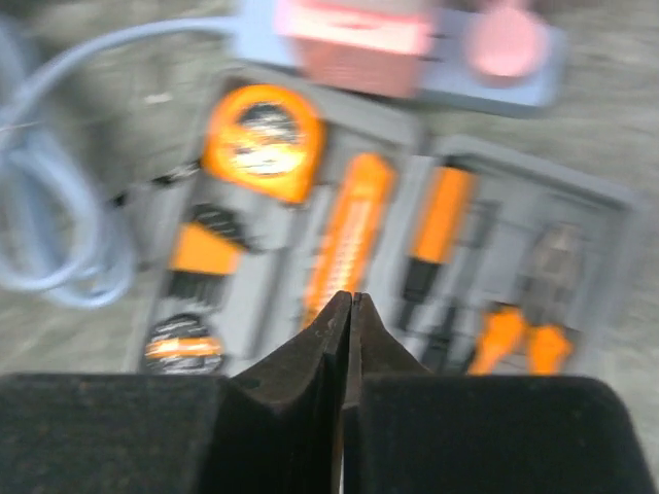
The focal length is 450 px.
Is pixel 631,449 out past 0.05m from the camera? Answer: no
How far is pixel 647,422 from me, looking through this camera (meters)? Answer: 0.251m
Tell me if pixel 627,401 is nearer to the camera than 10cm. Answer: no
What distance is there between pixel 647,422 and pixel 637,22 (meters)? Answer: 0.236m
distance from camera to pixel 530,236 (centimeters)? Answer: 25.6cm
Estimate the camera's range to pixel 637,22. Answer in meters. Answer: 0.239m
